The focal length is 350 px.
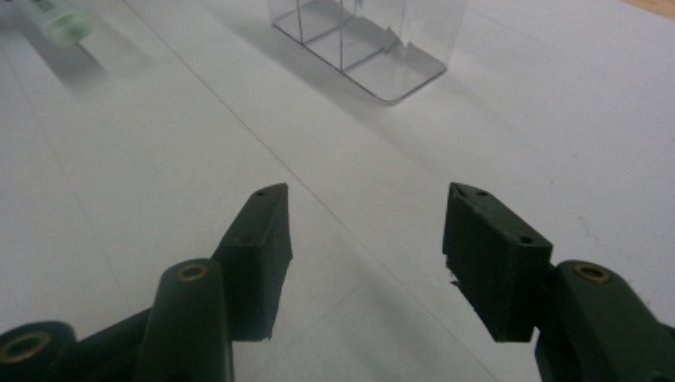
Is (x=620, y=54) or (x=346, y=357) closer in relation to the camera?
(x=346, y=357)

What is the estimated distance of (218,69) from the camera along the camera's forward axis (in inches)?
9.11

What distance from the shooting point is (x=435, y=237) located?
159mm

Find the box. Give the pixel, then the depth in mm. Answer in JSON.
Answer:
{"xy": [374, 40], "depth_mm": 192}

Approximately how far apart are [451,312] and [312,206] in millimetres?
78

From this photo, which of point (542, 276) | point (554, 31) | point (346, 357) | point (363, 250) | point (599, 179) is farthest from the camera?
point (554, 31)

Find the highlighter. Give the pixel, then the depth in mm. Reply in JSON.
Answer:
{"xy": [61, 19], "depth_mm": 218}

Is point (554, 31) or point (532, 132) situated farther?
point (554, 31)

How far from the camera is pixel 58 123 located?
20.4 cm

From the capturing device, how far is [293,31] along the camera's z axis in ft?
0.811

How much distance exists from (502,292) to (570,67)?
22.1 centimetres

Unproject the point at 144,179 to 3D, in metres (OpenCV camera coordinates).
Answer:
(-0.101, -0.006, 0.181)

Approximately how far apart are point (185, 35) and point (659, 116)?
31.4 cm

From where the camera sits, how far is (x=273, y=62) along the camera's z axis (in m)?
0.234

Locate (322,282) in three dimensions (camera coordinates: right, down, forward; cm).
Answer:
(-0.6, 3.9, 14.9)

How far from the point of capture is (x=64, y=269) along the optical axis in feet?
0.502

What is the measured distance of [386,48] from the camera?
19.0 cm

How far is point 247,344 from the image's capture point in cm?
13.5

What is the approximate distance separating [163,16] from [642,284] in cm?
34.2
